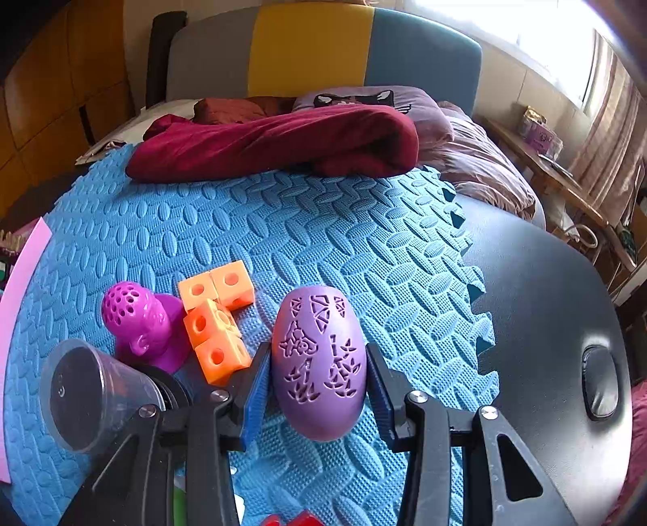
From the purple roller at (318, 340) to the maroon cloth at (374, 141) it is 18 centimeters.
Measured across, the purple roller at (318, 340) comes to 4 centimeters.
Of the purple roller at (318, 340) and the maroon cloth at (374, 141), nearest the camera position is the purple roller.
